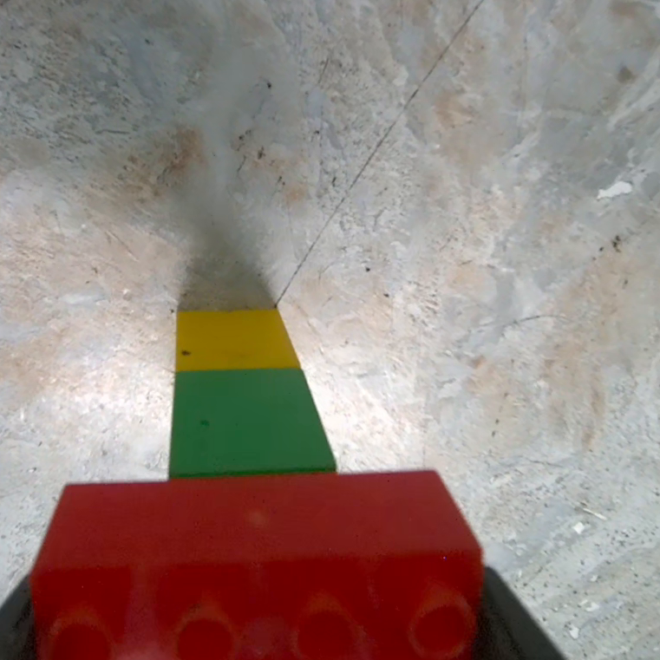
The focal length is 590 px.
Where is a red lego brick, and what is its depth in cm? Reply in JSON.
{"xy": [249, 609], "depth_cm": 8.2}
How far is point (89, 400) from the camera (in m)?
0.185
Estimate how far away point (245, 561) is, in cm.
8.2
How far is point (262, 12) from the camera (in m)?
0.160
